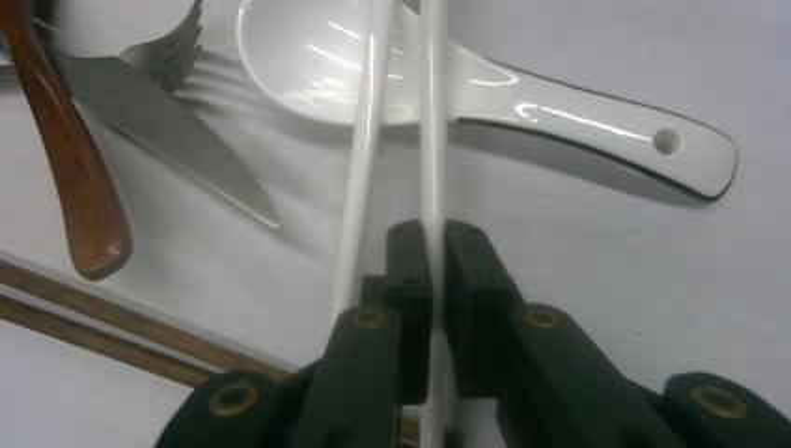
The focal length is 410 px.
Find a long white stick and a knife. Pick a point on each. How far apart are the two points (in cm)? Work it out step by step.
Long white stick: at (372, 111), depth ≈ 9.2 cm
Knife: at (109, 86), depth ≈ 13.6 cm
Gap across the image ≈ 9.3 cm
Depth gap = 13.6 − 9.2 = 4.4 cm
Straight-line distance = √(gap across the image² + depth gap²) = √(9.3² + 4.4²) = 10.3 cm
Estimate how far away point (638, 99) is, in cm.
11.0
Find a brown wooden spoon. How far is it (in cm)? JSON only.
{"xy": [94, 219], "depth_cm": 11.6}
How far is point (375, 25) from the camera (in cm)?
9.2
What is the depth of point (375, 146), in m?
0.096
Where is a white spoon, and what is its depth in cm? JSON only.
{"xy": [301, 42], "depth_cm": 10.0}
